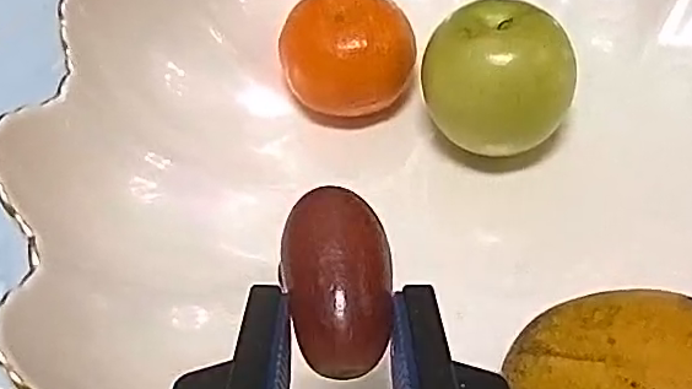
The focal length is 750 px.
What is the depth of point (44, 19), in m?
0.321
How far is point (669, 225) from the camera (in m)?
0.215
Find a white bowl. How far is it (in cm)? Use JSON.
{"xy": [153, 68], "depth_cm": 23.9}
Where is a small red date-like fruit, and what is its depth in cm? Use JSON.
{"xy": [336, 300], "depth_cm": 11.5}
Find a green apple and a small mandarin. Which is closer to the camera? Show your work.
Green apple: at (497, 79), depth ≈ 21.1 cm
Small mandarin: at (347, 52), depth ≈ 23.9 cm
Compare the depths: 21.1 < 23.9
Answer: green apple
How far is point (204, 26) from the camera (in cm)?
25.4
